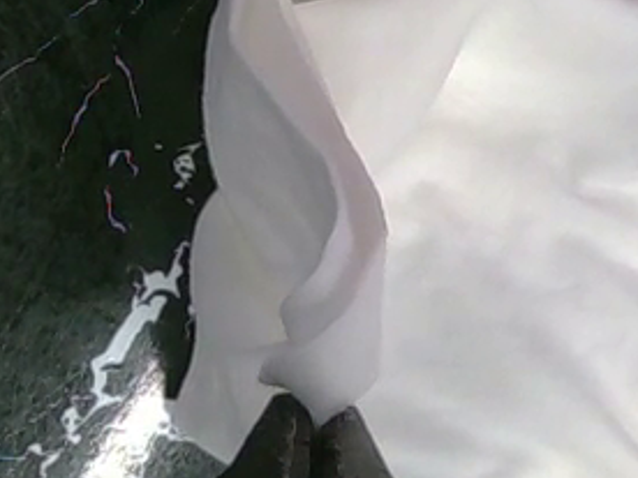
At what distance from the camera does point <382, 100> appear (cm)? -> 24.0 cm
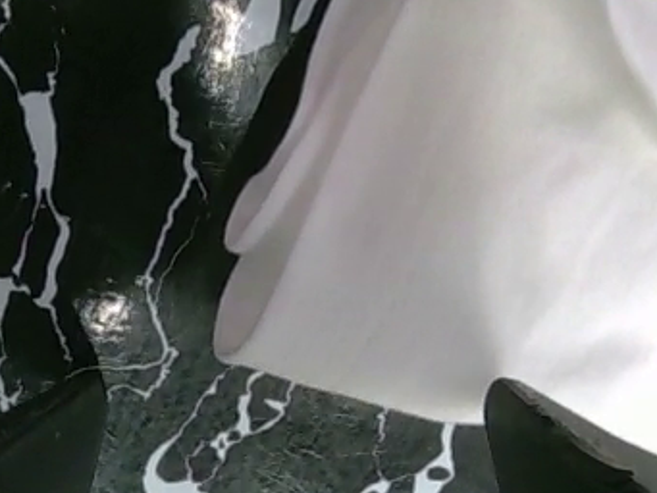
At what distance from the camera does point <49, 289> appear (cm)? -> 13.6 cm
